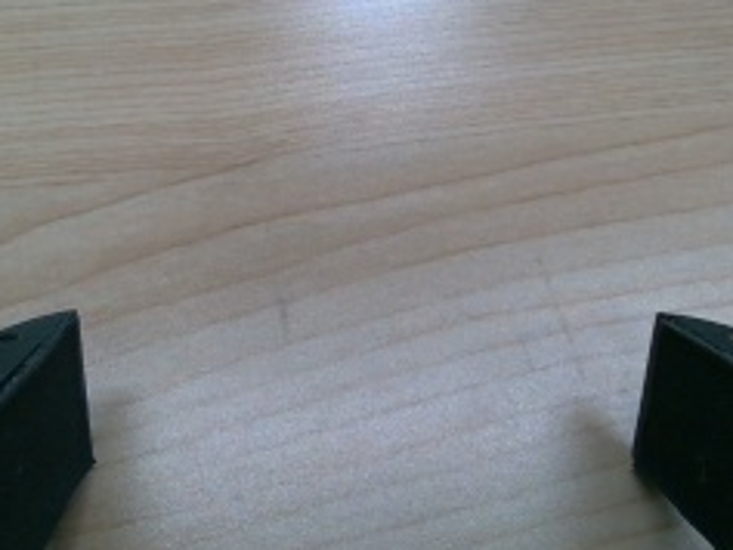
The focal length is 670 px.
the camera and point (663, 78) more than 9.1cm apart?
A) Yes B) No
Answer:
A
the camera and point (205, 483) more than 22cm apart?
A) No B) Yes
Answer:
A
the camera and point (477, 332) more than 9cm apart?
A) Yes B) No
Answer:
A
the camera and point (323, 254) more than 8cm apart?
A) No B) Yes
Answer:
B
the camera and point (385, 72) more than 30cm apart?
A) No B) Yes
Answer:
A
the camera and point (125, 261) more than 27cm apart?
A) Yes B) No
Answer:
B
